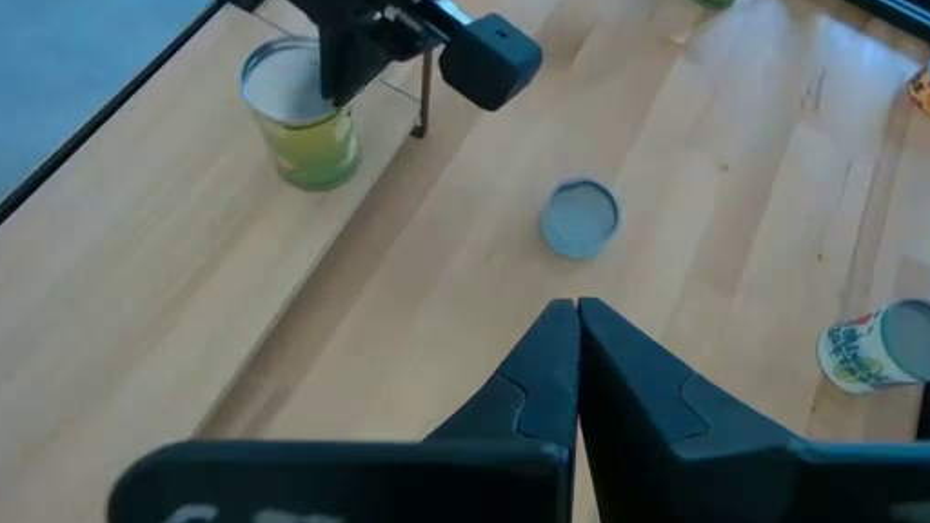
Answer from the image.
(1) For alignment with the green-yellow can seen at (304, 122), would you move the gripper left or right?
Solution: Should be left.
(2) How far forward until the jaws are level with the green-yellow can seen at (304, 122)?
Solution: It's 275mm.
